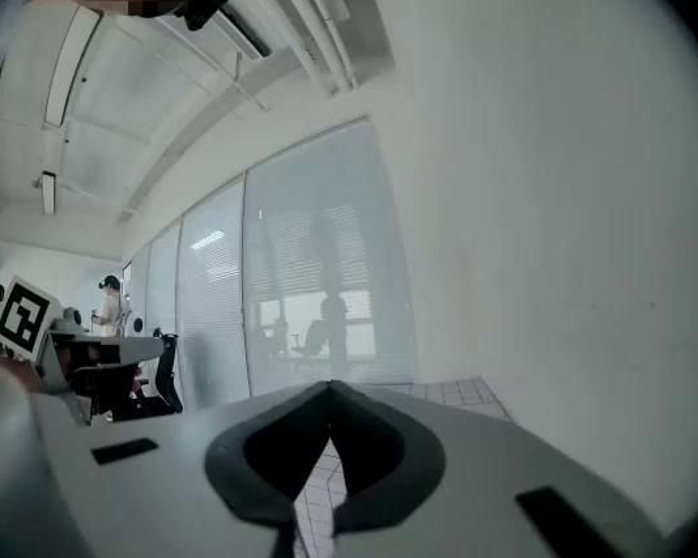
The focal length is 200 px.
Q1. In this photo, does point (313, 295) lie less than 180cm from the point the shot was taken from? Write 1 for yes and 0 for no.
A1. 1

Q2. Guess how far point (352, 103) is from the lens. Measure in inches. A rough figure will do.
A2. Roughly 46in.

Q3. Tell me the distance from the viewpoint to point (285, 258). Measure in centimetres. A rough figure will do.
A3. Maybe 115cm.

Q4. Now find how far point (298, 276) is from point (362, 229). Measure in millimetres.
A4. The distance is about 449mm.

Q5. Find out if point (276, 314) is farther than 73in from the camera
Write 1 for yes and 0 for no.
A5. 0

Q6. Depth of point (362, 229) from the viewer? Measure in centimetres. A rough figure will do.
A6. 102cm or so.

